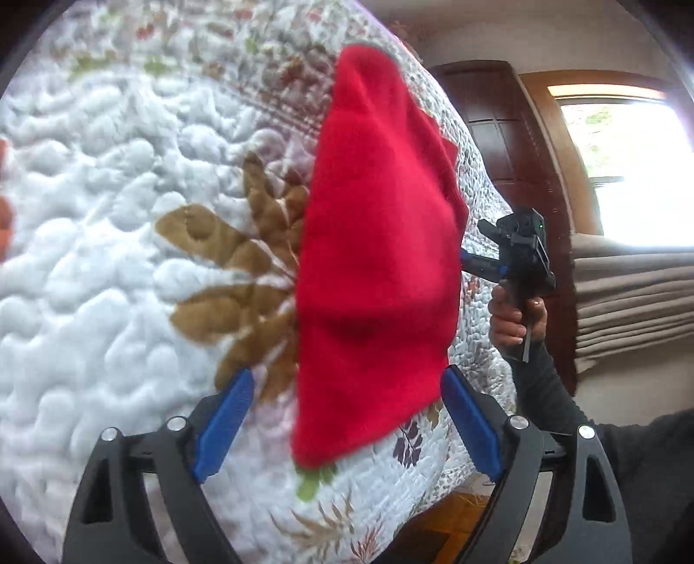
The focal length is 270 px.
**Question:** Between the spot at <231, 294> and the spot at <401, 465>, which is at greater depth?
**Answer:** spot at <401, 465>

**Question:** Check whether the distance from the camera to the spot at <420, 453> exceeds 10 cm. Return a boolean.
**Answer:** True

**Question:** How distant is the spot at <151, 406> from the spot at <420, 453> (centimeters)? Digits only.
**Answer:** 31.4

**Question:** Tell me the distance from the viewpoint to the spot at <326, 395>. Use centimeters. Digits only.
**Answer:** 14.9

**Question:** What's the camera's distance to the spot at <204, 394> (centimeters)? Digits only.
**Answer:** 11.0

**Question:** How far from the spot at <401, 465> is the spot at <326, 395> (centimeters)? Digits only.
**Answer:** 18.8

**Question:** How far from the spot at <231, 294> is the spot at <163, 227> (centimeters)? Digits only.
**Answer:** 4.9

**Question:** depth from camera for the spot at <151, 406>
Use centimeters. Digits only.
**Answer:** 8.7

